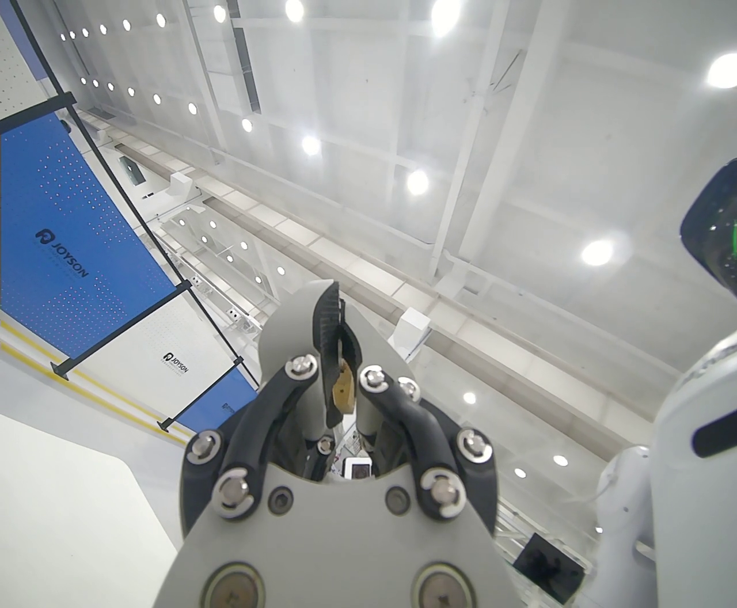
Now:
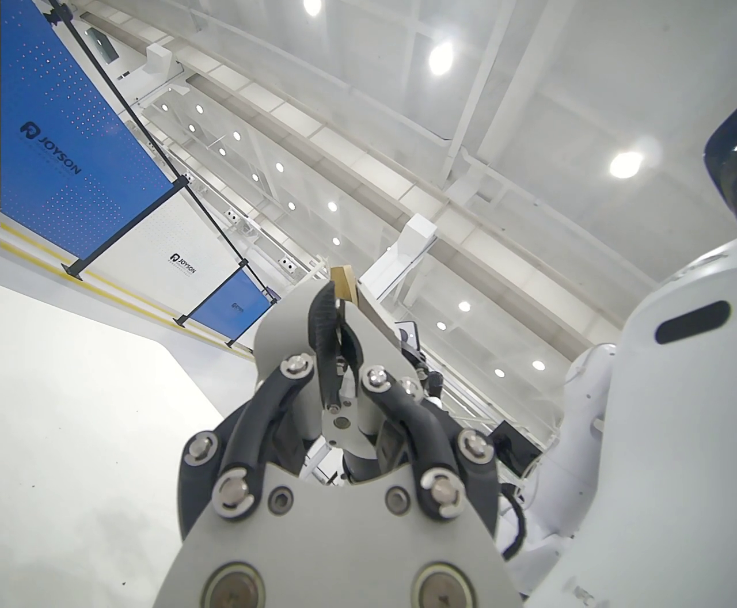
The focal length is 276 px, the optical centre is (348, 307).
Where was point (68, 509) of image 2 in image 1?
out of view
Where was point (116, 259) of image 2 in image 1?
[107, 359]
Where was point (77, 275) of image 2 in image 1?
[64, 374]
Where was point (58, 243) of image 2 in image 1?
[52, 341]
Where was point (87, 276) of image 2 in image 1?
[74, 375]
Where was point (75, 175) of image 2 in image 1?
[82, 278]
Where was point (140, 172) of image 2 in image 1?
[146, 276]
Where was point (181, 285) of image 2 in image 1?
[171, 386]
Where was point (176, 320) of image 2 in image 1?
[160, 424]
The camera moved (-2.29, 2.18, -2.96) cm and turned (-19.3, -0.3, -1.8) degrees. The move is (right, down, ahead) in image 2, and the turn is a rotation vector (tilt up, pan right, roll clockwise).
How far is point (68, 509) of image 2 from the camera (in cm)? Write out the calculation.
In image 1: out of view, so can't triangulate
Estimated depth ≈ 21.6 cm
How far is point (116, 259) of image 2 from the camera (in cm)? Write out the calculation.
In image 1: (107, 359)
Lens distortion: too large to triangulate
Estimated depth ≈ 222.9 cm
